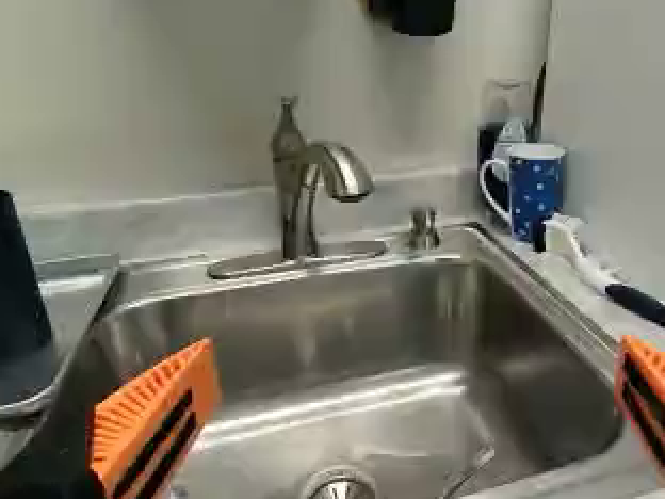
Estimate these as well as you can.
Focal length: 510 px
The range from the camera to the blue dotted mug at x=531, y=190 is 73.5 centimetres.
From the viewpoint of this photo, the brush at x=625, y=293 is 58.3 centimetres away.
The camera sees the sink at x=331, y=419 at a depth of 75.7 centimetres.
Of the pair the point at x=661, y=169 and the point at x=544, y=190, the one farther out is the point at x=544, y=190.
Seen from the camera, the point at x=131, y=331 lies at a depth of 71.4 centimetres.
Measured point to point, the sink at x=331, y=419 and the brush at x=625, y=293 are 44.2 centimetres apart.
